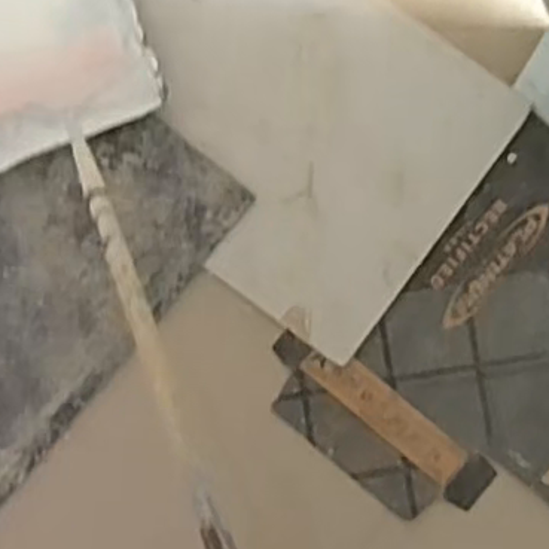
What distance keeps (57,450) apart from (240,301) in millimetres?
317

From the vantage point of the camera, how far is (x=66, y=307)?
1.24m

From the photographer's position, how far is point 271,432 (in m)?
1.23

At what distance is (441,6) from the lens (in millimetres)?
1365

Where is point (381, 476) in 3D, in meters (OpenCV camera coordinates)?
(0.144, 0.271, 1.202)

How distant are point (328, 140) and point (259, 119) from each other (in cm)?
9.8

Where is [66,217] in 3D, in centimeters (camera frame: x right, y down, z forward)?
(-27.8, -7.1, 126.3)

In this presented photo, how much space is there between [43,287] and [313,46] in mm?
485

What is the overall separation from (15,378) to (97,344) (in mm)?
119

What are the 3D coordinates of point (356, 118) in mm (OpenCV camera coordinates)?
(111, -206, 1285)

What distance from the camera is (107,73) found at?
128.1cm

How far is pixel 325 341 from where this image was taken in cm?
124.1

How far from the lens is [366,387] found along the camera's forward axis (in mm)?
1230

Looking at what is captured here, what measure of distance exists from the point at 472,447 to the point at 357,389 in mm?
175

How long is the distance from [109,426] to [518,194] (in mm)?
647

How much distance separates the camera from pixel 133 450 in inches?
47.95

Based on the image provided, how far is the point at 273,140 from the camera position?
4.254 ft

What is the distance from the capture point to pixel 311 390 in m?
1.23
